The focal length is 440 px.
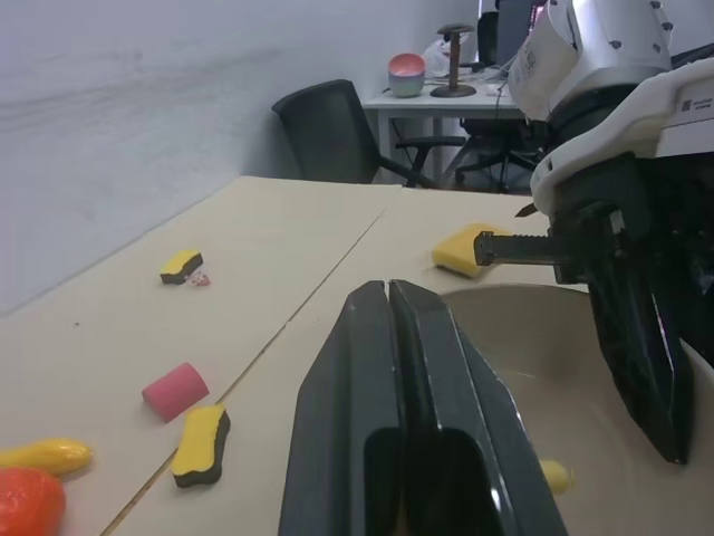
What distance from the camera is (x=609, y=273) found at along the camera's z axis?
0.156 m

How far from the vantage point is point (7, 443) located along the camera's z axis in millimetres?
348

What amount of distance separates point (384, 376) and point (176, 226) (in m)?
0.752

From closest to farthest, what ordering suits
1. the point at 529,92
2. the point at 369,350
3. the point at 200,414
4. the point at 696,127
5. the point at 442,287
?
the point at 369,350, the point at 696,127, the point at 529,92, the point at 200,414, the point at 442,287

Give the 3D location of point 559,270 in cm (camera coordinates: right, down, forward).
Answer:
(8.3, 0.0, 18.0)

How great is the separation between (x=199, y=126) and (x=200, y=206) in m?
0.145

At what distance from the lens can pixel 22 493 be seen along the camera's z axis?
0.258m

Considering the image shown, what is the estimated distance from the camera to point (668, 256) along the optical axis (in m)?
0.150

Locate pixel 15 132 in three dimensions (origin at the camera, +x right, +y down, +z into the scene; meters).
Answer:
(-0.423, -0.170, 0.536)

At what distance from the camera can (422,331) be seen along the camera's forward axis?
0.232ft

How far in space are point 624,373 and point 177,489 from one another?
29.0 cm

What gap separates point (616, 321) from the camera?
5.99 inches

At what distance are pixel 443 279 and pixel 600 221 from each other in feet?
1.129

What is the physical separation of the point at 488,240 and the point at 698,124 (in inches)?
3.00

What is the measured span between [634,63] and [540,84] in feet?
0.124

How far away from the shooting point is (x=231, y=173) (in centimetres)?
89.1

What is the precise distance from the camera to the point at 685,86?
121 millimetres

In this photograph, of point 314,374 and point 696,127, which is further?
point 696,127

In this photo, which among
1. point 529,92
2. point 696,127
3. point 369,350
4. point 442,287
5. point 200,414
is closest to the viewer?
point 369,350

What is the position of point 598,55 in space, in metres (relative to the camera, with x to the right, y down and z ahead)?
(0.098, -0.087, 0.176)

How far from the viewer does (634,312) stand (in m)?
0.147

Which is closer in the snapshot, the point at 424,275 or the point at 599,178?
the point at 599,178

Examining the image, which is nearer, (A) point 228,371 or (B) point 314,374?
(B) point 314,374
